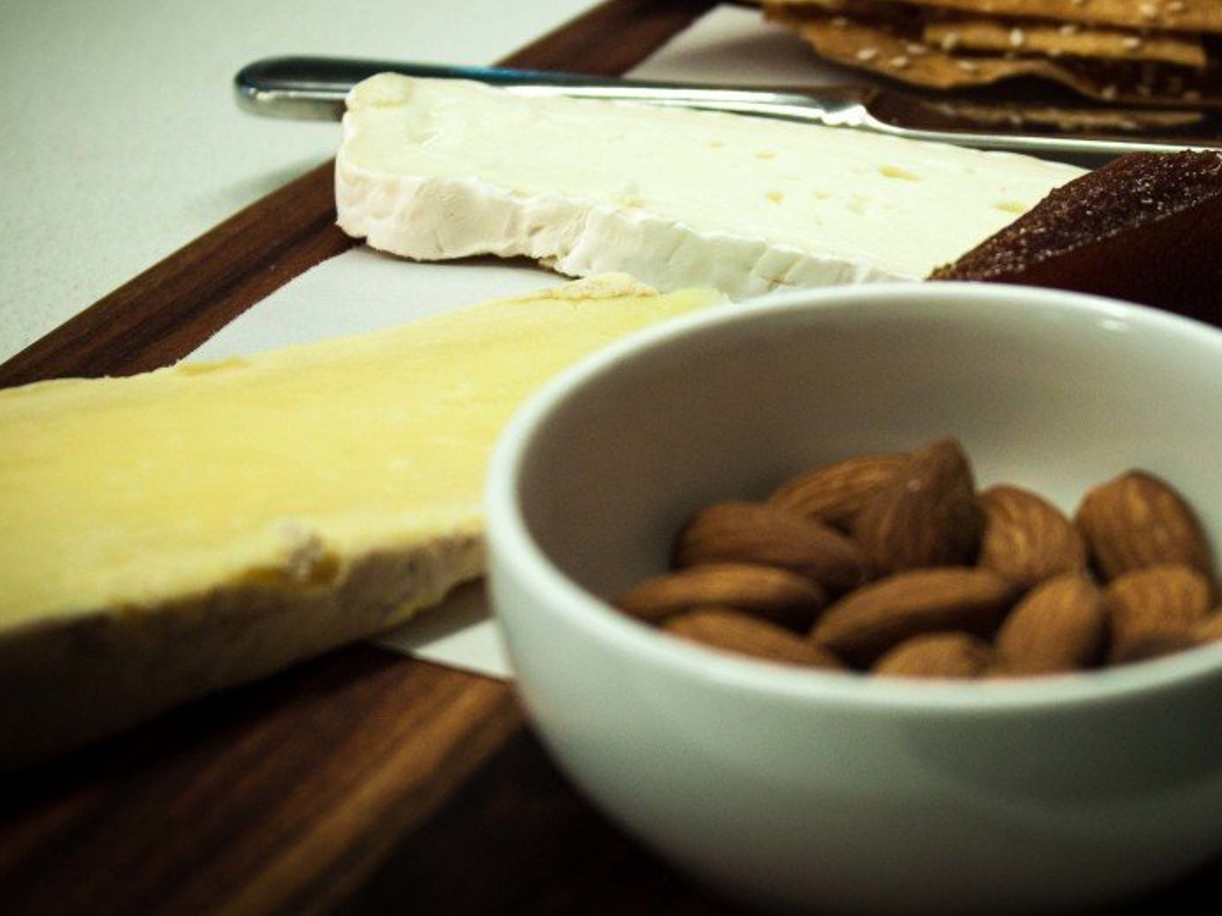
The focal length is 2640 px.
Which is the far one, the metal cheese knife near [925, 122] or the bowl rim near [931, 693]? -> the metal cheese knife
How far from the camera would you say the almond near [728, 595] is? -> 0.260m
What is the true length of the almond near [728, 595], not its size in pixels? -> 0.020m
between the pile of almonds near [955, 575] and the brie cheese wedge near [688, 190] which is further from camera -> the brie cheese wedge
